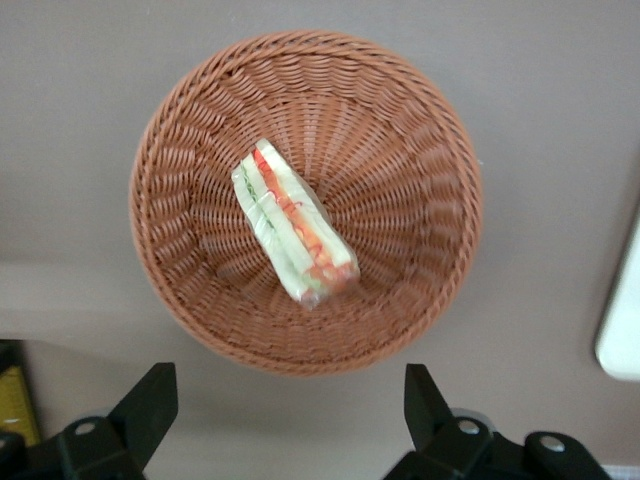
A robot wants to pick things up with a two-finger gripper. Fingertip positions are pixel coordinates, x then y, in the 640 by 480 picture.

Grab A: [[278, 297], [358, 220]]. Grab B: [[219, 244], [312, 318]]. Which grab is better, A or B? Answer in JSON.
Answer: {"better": "A", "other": "slips"}

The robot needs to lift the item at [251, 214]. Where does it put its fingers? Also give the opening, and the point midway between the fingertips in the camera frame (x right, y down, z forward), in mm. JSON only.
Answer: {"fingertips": [[264, 283], [334, 202]], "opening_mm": 79, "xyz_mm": [-17, -1, 279]}

